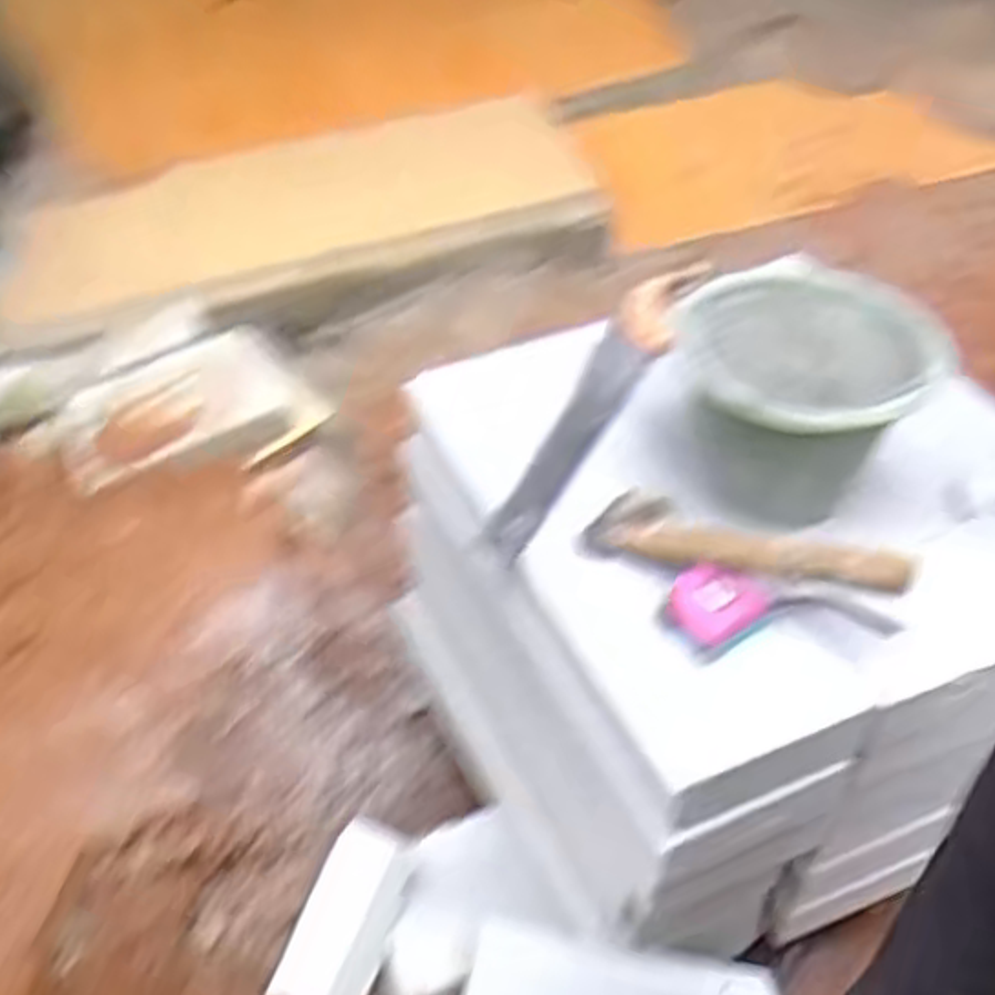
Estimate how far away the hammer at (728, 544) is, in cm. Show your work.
Edges: (594, 518), (912, 584)
True size across the view ≈ 29.1 cm
Size in the image = √((912 - 594)² + (584 - 518)²) = 325 px
Focal length ≈ 1180 px
Depth = focal length × true size / size in the image = 1180 × 29.1 / 325 = 105.7 cm
